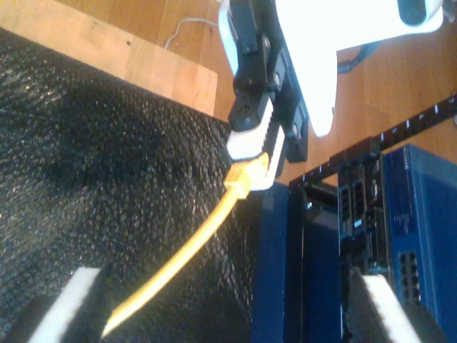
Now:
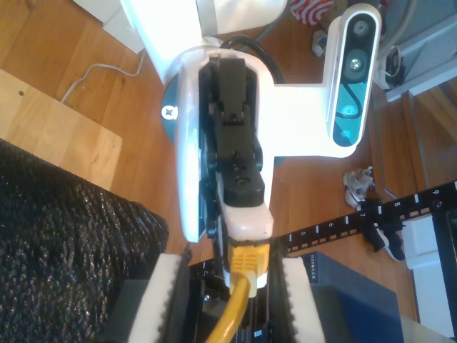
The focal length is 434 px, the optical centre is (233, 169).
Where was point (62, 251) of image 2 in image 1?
[182, 166]
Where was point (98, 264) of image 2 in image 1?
[212, 176]
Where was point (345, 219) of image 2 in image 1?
[435, 108]
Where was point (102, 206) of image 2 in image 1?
[208, 129]
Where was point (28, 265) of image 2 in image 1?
[158, 178]
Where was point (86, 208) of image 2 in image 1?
[195, 130]
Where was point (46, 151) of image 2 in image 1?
[156, 91]
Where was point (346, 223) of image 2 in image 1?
[436, 112]
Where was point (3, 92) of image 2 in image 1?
[115, 44]
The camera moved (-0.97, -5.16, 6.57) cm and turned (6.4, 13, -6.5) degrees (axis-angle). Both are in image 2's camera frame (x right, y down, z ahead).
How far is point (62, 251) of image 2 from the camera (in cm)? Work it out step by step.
Same point in image 1: (182, 166)
Lens distortion: small
With the camera's turn undone = (182, 166) rotated by (-6.4, -13, 6.5) degrees = (75, 204)
Disparity in y = 204 - 251 = -47 px
Pixels from centre = 204 - 169 = 35 px
Depth = (focal length * move down - pixels from centre * move ahead) / disparity = (434 * (-5.16) - 35 * 6.57) / (-47) = (-2239.44 - 229.95) / (-47) = -2469.39 / (-47) = 52.5 cm
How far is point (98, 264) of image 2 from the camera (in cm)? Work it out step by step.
Same point in image 1: (212, 176)
Lens distortion: small
With the camera's turn undone = (212, 176) rotated by (-6.4, -13, 6.5) degrees = (106, 218)
Disparity in y = 218 - 264 = -46 px
Pixels from centre = 218 - 169 = 49 px
Depth = (focal length * move down - pixels from centre * move ahead) / disparity = (434 * (-5.16) - 49 * 6.57) / (-46) = (-2239.44 - 321.93) / (-46) = -2561.37 / (-46) = 55.7 cm
